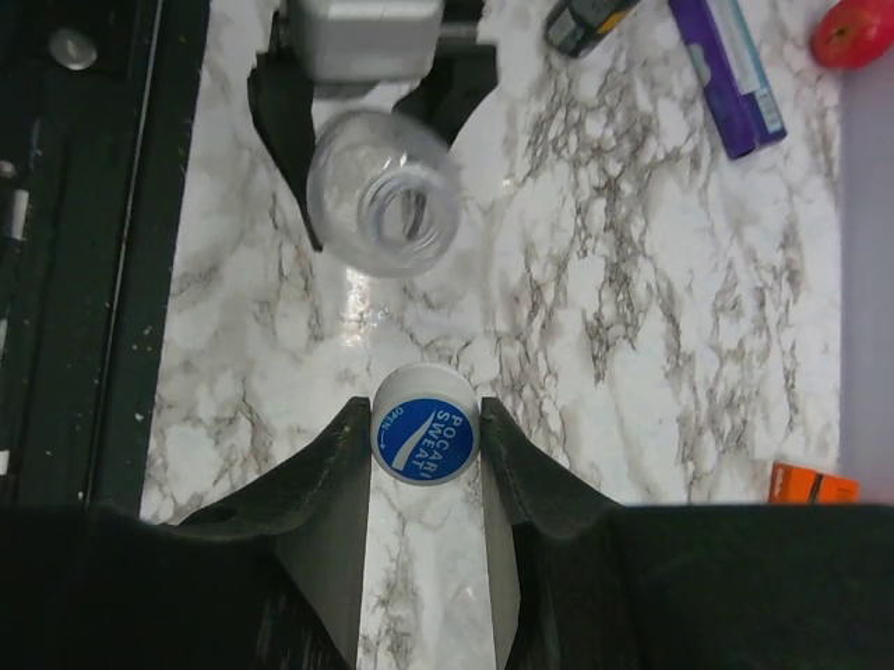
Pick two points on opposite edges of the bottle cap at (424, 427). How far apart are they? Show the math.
Physical span: about 3.2 cm
Endpoints: (424, 363), (424, 485)
Span in pixels = 485 - 363 = 122 px
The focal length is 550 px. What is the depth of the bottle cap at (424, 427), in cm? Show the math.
Depth = focal length * physical span / span in pixels = 550 * 3.2 / 122 = 14.4 cm
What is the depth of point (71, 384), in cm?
39.1
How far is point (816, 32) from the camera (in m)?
0.64
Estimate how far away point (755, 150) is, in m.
0.57
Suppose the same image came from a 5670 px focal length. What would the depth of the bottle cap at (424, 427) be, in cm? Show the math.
Depth = focal length * physical span / span in pixels = 5670 * 3.2 / 122 = 148.7 cm
